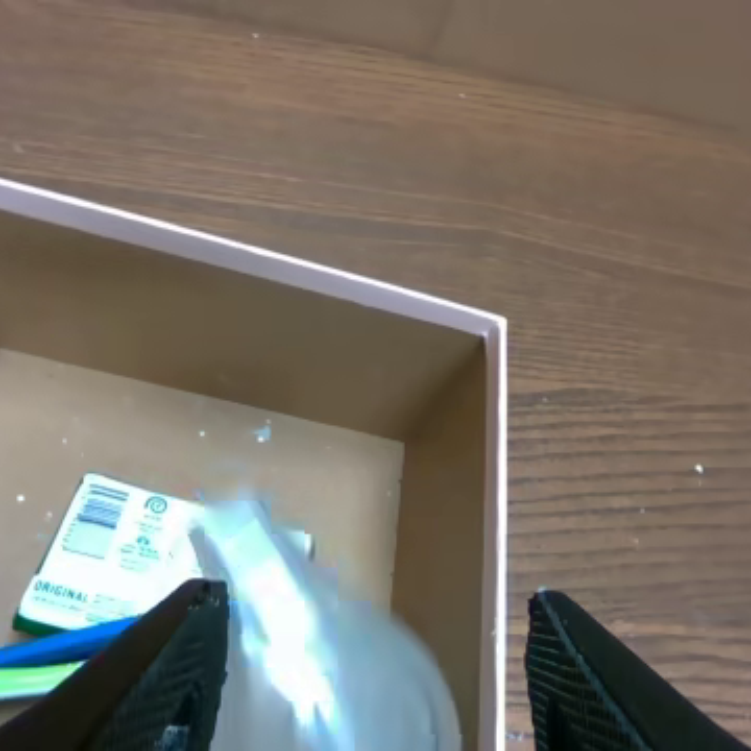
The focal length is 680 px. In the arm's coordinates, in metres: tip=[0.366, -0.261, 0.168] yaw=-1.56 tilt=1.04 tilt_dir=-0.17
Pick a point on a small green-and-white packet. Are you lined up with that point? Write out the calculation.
Small green-and-white packet: pixel (111, 547)
Going straight down, the gripper lands at: (222, 723)
Gap right in the picture ~ -0.046 m
Gap up in the picture ~ 0.050 m
Picture right, in the arm's axes = (cos(yaw), sin(yaw)) = (cos(-1.56), sin(-1.56)) = (0.011, -1.000)
Picture up, in the arm's axes = (-sin(yaw), cos(yaw)) = (1.000, 0.011)
Move = gap right * picture right + gap up * picture up = -0.046 * (0.011, -1.000) + 0.050 * (1.000, 0.011) = (0.049, 0.047) m
Goal = tip + move = (0.366, -0.261) + (0.049, 0.047) = (0.415, -0.214) m
Length of the move = sqrt(0.049**2 + 0.047**2) = 0.068 m
Lined up (within 0.02 m)? 0.068 >= 0.02, so no
